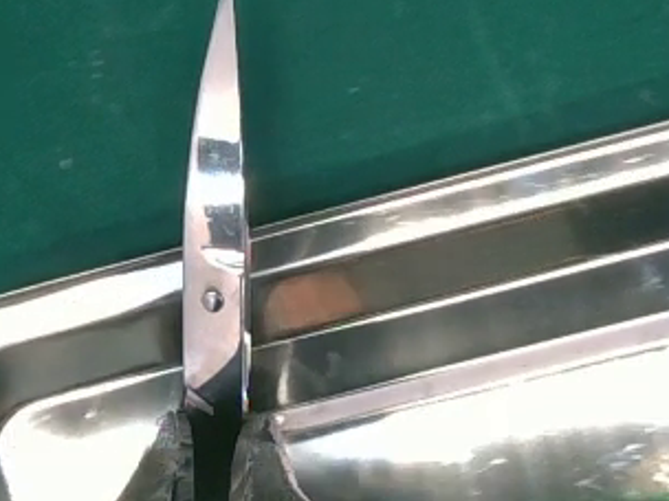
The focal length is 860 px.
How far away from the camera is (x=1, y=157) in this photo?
0.142 metres

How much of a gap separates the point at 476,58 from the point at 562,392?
0.197 ft

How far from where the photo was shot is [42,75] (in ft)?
0.460

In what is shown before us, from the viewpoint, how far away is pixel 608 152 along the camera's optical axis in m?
0.146

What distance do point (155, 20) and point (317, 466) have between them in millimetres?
82

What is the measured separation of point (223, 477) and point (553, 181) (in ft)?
0.246

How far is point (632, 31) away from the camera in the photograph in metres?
0.144

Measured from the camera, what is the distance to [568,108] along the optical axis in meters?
0.145

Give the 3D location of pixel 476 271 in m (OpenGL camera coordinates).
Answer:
(0.024, -0.004, -0.149)

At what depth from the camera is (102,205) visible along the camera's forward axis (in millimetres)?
145

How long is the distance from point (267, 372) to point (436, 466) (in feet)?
0.116

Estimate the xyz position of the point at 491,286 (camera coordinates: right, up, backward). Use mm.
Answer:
(27, -6, -150)

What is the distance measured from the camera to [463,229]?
14.7cm

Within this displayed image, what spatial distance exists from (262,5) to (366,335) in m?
0.058

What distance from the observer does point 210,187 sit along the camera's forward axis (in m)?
0.130

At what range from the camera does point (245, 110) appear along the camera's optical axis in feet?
0.469

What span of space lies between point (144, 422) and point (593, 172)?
0.089 meters

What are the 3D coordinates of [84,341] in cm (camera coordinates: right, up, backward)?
(-4.4, -1.6, -14.8)
